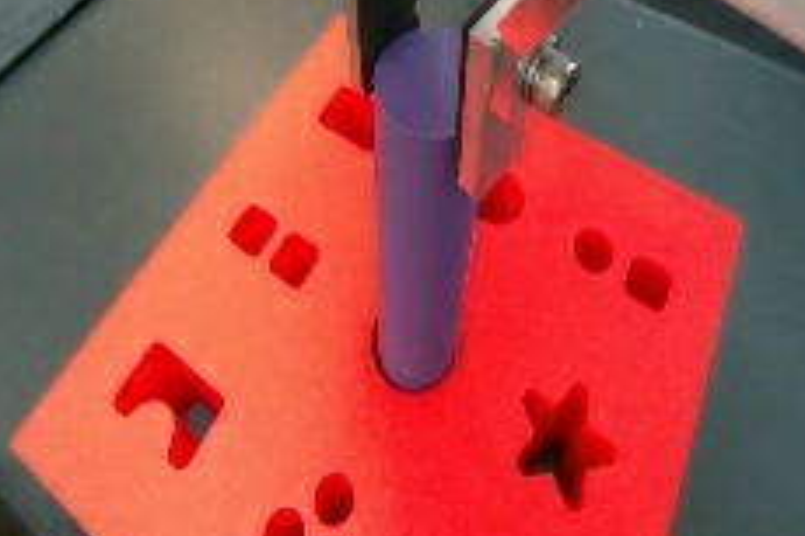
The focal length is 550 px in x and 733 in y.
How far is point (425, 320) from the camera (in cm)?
18.7
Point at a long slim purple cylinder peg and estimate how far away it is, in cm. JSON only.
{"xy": [428, 222], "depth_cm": 15.6}
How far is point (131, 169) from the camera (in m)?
0.336
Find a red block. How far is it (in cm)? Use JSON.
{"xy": [232, 436], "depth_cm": 21.1}
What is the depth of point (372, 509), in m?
0.198
